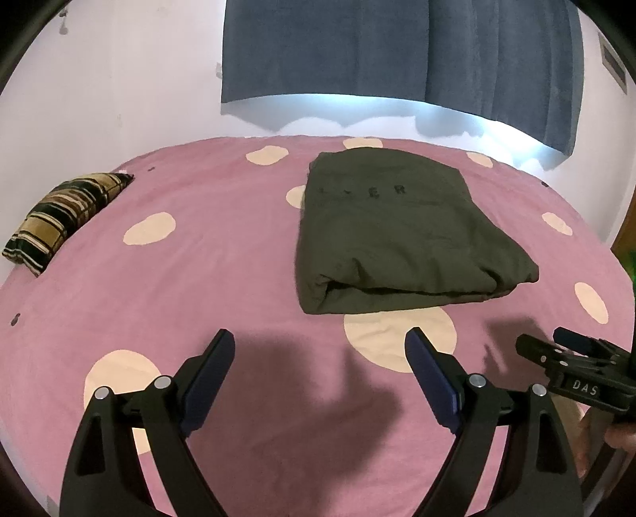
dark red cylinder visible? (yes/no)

No

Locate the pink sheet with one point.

[223, 254]

